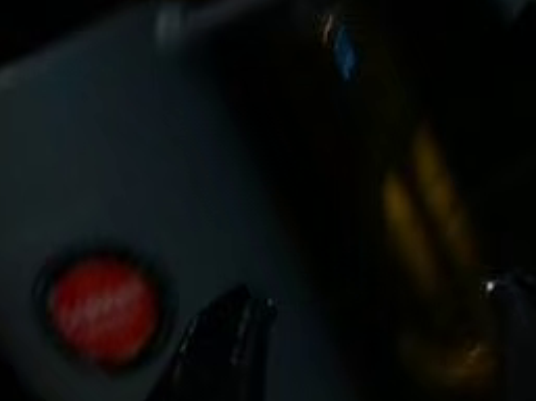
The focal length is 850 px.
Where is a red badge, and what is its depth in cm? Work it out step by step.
Position in the image: (101, 301)
Edges: (74, 259), (141, 360)
Apparent size = √((141 − 74)² + (360 − 259)²) = 121 px
Real size ≈ 3.8 cm
Distance from the camera = focal length × real size ÷ apparent size = 850 × 3.8 ÷ 121 = 26.7 cm
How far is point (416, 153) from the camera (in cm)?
38.8
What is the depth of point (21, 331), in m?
0.264
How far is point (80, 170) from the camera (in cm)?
25.6
